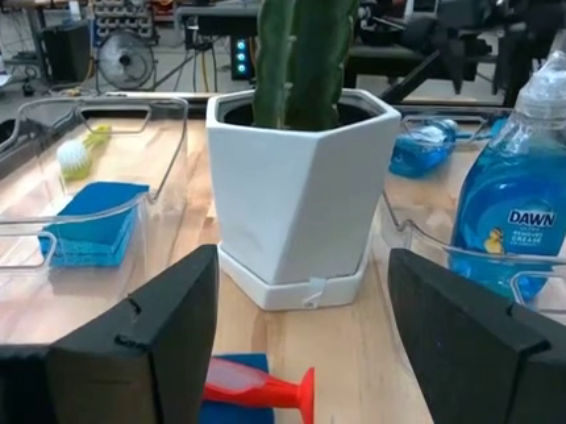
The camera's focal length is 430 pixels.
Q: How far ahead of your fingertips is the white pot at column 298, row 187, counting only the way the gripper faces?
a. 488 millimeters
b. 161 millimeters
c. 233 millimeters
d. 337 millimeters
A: b. 161 millimeters
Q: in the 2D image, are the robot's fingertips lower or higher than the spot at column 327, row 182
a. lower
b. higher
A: a. lower
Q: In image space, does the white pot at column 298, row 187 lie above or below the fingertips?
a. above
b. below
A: a. above
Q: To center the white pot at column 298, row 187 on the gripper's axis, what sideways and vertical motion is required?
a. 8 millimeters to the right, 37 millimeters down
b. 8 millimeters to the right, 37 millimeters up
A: a. 8 millimeters to the right, 37 millimeters down
